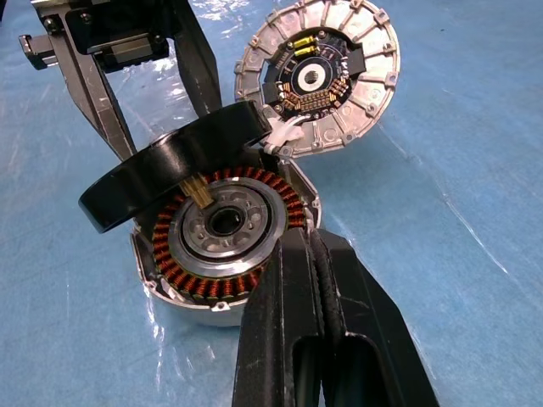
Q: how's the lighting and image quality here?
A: well lit, slightly soft, with some glare
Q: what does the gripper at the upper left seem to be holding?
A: it seems to be holding a round, thick black part.
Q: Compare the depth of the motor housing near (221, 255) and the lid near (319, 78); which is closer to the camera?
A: the motor housing
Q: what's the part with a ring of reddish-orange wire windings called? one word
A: stator
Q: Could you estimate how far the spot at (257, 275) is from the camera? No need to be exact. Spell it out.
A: six inches
